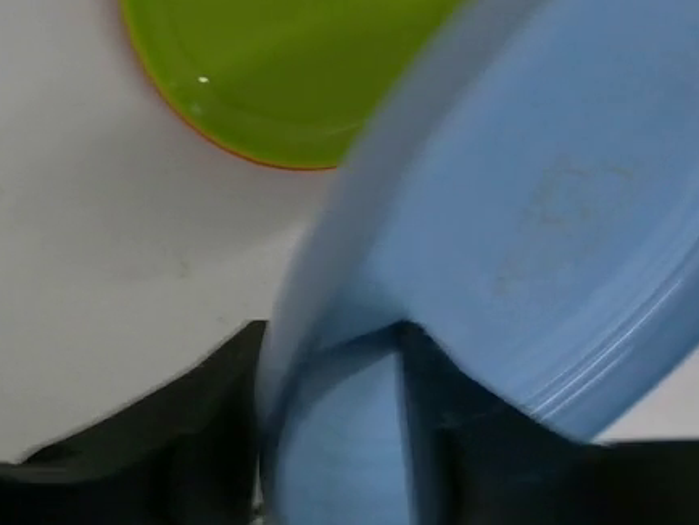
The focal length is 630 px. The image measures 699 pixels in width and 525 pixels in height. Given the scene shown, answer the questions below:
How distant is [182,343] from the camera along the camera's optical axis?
0.318 m

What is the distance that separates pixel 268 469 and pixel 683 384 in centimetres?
40.9

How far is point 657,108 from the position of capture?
0.146 metres

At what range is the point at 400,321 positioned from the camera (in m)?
0.136

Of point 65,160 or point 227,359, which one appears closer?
point 227,359

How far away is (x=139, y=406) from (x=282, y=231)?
217 mm

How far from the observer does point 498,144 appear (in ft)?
0.404

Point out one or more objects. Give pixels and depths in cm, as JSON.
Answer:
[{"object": "lime green plate", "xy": [300, 0], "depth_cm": 25.7}, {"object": "orange plate", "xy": [229, 142], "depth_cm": 26.2}]

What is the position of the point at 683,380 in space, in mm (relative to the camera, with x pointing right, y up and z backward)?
(238, -84, -444)

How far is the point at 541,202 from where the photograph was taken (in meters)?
0.144

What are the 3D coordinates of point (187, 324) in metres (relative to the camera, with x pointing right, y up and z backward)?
(-0.080, -0.031, -0.314)

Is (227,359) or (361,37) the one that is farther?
(361,37)

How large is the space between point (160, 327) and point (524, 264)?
209mm

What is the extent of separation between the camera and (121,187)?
27.6cm

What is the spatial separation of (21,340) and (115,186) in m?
0.088

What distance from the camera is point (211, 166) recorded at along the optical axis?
284 millimetres

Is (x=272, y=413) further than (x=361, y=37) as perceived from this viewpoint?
No

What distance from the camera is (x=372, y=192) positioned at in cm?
9.9
